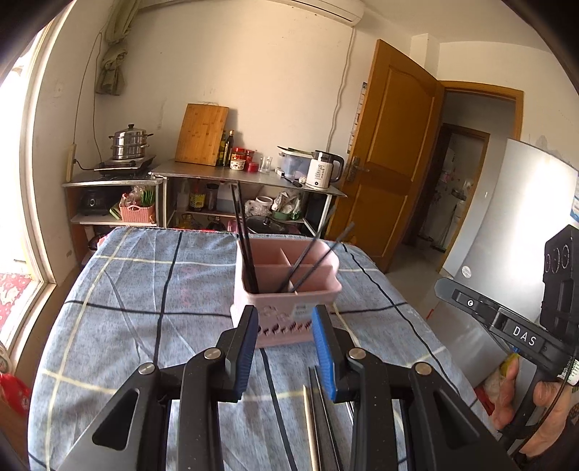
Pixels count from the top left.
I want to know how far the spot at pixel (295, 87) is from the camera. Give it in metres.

1.324 metres

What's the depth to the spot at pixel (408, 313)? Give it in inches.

18.2 inches

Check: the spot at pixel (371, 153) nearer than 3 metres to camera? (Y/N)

Y

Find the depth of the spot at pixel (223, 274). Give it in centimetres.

45.3 centimetres

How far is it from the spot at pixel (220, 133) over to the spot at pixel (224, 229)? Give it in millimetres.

719 millimetres

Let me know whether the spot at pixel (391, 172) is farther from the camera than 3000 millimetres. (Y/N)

N

